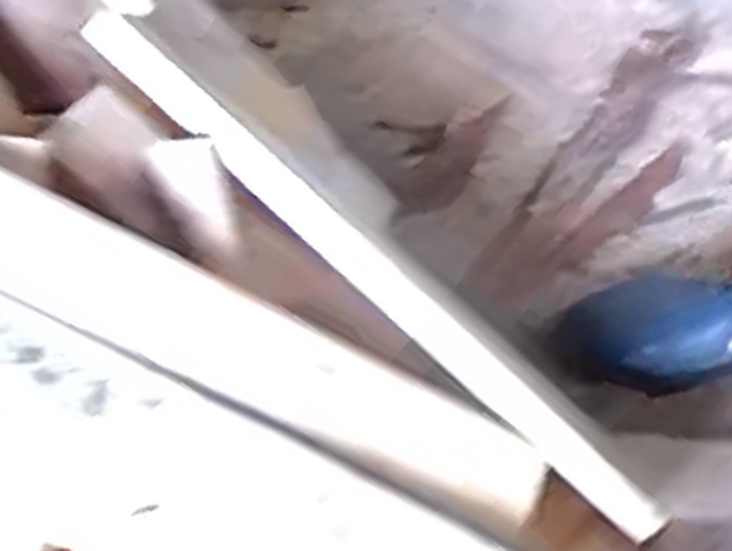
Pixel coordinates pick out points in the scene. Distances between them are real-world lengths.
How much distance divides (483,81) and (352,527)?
1.734 feet

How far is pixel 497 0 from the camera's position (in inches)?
48.38

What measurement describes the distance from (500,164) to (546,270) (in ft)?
0.368

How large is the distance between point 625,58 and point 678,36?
56 millimetres

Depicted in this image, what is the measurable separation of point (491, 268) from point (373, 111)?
18.2 cm

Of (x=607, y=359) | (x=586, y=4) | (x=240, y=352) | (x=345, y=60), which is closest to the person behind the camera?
(x=240, y=352)

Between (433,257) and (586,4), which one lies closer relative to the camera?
(433,257)

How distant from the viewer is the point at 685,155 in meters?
1.145

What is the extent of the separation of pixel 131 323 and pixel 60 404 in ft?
0.207

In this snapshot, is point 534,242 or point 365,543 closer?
point 365,543

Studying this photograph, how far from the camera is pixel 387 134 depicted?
110.3cm

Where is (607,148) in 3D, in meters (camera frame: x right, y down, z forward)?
(0.211, -0.111, 1.143)

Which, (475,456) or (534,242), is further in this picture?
(534,242)

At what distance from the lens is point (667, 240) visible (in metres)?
1.098

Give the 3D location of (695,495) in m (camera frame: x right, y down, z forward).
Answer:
(0.228, 0.153, 0.905)

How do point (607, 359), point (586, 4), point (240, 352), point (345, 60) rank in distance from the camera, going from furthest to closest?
point (586, 4)
point (345, 60)
point (607, 359)
point (240, 352)

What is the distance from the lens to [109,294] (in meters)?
0.757

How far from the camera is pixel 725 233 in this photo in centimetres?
111.3

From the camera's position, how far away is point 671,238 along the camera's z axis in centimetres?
110.0

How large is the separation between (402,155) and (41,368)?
43.7 centimetres

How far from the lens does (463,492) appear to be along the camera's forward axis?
31.89 inches

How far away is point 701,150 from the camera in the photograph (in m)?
1.150

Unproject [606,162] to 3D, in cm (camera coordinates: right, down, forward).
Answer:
(20.7, -9.7, 113.2)
